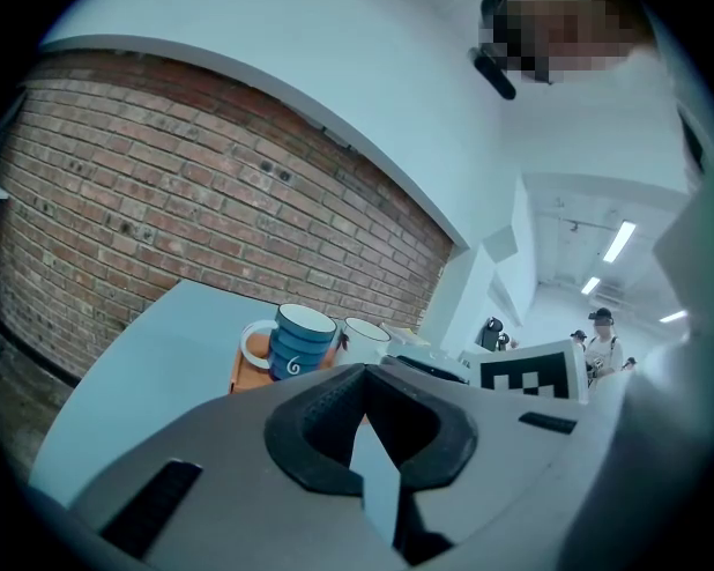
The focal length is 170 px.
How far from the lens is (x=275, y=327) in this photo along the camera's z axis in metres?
0.180

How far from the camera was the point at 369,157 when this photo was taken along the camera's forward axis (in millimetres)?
570

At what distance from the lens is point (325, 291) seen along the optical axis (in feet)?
2.288

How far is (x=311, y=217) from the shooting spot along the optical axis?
1.936 ft

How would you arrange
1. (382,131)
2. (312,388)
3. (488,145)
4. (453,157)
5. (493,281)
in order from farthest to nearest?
(493,281)
(488,145)
(453,157)
(382,131)
(312,388)

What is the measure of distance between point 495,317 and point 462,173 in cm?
221.9

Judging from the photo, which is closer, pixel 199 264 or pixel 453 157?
pixel 199 264

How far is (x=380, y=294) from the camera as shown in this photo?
0.855 metres

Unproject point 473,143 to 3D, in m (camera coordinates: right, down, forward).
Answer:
(0.683, -0.836, 0.738)

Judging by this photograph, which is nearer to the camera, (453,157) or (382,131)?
(382,131)

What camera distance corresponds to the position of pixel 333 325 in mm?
216

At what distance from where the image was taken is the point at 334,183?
59.2cm

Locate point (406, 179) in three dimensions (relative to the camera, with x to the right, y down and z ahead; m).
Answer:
(0.196, -0.424, 0.620)

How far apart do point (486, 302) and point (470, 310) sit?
98.1 cm

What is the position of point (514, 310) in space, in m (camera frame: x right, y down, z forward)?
(2.652, 0.432, 2.329)

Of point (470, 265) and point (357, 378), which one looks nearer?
point (357, 378)

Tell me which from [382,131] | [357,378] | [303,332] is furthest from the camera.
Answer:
[382,131]

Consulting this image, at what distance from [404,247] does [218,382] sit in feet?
2.830

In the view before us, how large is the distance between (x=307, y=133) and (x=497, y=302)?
2681mm

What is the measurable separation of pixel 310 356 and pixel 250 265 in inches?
19.04

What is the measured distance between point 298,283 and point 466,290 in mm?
937

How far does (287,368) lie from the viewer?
177 millimetres

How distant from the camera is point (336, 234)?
0.657 metres
